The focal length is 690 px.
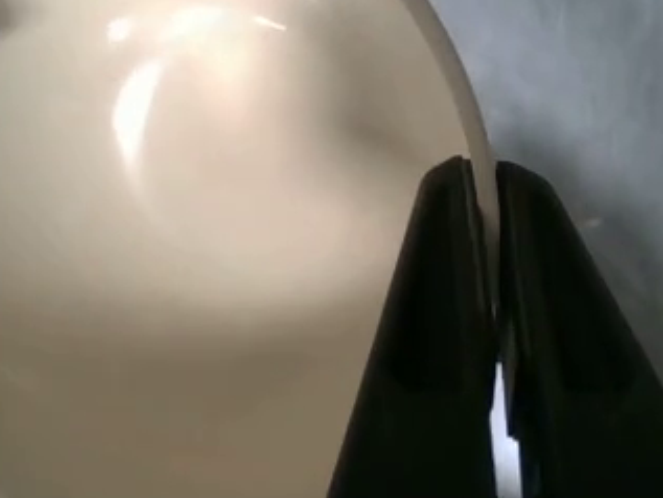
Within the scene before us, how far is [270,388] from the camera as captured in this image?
0.607ft

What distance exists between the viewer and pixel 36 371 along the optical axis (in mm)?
189

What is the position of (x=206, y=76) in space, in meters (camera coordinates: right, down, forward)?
(-0.034, -0.047, 0.191)

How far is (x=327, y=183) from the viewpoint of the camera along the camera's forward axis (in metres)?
0.187

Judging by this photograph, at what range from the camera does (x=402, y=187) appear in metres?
0.175

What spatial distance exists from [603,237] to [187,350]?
0.514 meters

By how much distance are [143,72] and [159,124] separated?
0.015 metres

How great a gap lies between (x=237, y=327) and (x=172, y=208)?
1.53 inches

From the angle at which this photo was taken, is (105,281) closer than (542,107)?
Yes

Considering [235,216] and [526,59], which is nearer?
[235,216]

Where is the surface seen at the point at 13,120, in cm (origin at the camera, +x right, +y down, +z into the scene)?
(-8.3, -3.4, 19.2)

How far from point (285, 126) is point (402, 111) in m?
0.037

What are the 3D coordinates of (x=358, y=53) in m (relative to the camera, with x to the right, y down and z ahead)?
(0.007, -0.048, 0.166)

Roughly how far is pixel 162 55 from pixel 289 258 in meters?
0.065

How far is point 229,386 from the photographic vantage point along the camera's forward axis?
189 millimetres

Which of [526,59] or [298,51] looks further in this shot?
[526,59]

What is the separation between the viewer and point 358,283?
0.184 metres

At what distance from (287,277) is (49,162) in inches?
2.83

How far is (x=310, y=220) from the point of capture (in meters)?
0.191

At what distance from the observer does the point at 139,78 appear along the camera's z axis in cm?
19.4

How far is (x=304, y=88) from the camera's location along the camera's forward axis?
0.182 m
